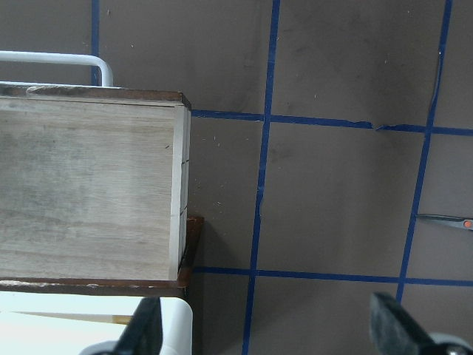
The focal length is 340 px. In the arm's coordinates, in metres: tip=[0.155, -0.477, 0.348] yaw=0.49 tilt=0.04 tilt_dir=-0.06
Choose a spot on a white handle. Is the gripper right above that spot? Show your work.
White handle: pixel (7, 55)
Spot straight below the gripper: (239, 187)
Error right in the image: about -0.231 m
Error up in the image: about 0.160 m
Image right, in the arm's axes = (cos(yaw), sin(yaw)) = (cos(0.49), sin(0.49)) = (0.882, 0.471)
Image up, in the arm's axes = (-sin(yaw), cos(yaw)) = (-0.471, 0.882)
Move = error right * image right + error up * image up = -0.231 * (0.882, 0.471) + 0.160 * (-0.471, 0.882) = (-0.279, 0.032) m
Target = tip + move = (0.155, -0.477) + (-0.279, 0.032) = (-0.124, -0.445) m
Distance to move = sqrt((-0.279)^2 + 0.032^2) = 0.281 m
Lined up (within 0.02 m)? 0.281 >= 0.02, so no
